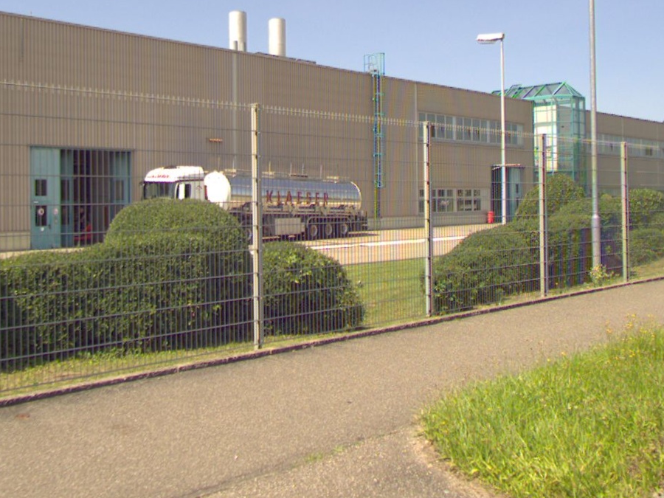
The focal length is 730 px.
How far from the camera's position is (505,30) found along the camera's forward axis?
25.7m

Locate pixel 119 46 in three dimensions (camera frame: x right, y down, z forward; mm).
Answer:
(-10495, -9620, 34629)

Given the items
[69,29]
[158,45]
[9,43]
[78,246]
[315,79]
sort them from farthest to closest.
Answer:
[315,79] → [158,45] → [69,29] → [9,43] → [78,246]

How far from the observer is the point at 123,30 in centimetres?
3469

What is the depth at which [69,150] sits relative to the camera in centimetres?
3819

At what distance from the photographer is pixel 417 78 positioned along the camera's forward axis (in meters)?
53.3

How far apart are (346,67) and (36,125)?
22.2 metres

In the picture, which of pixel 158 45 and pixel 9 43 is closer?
pixel 9 43

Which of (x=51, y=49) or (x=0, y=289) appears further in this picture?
(x=51, y=49)

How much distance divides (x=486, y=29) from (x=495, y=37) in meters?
0.43

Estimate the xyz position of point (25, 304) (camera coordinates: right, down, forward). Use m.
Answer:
(-3.34, 0.60, 7.69)

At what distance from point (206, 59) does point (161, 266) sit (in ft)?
106

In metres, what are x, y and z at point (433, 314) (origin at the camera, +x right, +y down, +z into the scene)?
(1.64, 1.03, 12.71)

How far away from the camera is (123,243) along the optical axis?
27.3 ft

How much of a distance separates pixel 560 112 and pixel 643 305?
64435mm

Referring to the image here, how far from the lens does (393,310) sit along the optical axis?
13.7 m

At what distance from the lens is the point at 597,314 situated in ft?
28.5

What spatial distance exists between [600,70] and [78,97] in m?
27.1

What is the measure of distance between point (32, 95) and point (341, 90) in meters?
21.4

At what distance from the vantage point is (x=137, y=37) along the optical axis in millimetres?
35356

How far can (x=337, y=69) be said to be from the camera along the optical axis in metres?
46.8

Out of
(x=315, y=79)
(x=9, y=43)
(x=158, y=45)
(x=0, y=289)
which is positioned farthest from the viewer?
(x=315, y=79)

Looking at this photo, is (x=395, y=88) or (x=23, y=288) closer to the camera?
(x=23, y=288)
